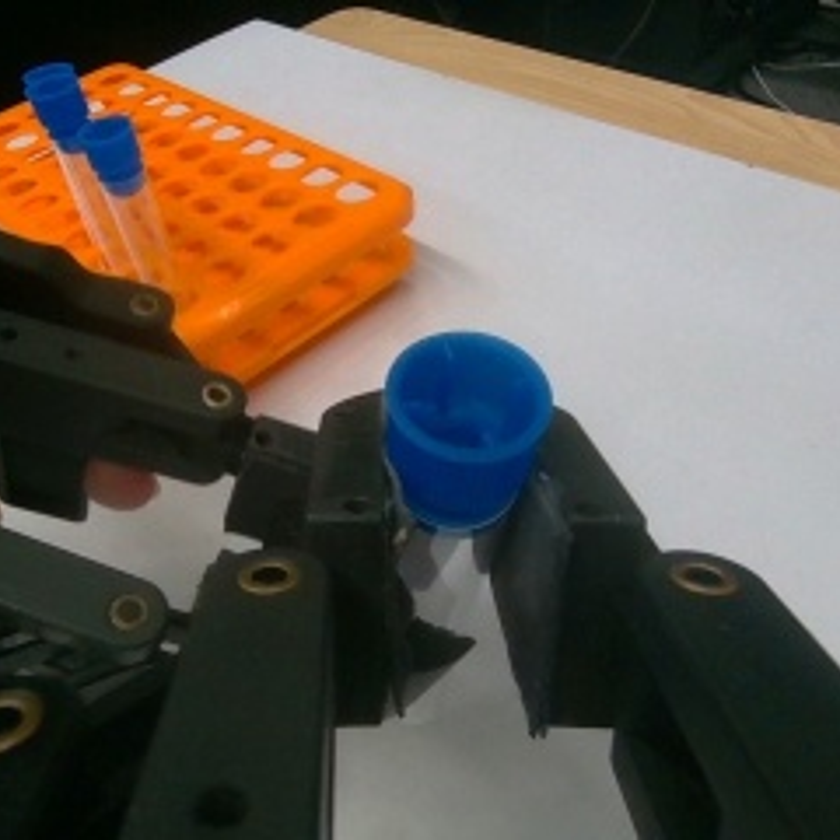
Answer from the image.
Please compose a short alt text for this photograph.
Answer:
A black robotic gripper holds a clear tube with a blue top above a white surface, near an orange rack.
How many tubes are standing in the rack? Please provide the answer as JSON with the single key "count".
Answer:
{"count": 2}
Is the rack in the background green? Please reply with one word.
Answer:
Orange
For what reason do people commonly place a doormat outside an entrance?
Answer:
People place a doormat outside an entrance so that visitors may wipe dirt from their shoes before entering.
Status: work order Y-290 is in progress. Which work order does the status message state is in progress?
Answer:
The work order in progress is Y-290.
